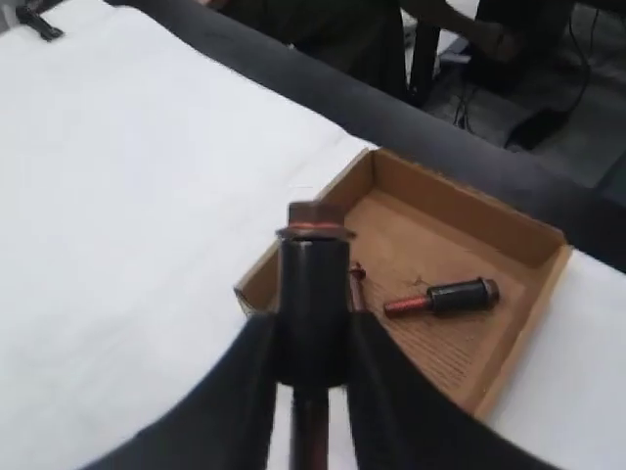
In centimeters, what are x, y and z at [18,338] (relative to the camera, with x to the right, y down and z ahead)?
(-19.9, 8.3, 32.6)

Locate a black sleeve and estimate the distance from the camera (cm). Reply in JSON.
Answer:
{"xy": [313, 293], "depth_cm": 11.1}

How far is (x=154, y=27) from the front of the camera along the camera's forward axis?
545 mm

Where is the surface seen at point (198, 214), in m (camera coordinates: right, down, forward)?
(-0.092, 0.001, 0.382)

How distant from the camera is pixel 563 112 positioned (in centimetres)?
145.4

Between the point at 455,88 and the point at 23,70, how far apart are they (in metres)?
1.307

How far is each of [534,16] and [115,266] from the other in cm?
142.1

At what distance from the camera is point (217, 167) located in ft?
1.352

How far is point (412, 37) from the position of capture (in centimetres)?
152.9

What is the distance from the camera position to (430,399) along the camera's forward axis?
0.079m

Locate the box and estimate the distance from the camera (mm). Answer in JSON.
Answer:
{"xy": [461, 210], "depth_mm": 346}

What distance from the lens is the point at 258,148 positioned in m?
0.423

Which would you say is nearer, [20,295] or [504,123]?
[20,295]

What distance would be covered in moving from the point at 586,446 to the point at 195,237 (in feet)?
0.935

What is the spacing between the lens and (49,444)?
0.285 metres

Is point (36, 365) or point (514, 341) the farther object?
point (36, 365)

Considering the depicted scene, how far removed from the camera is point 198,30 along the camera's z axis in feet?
1.786

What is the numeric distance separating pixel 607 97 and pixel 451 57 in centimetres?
48.6
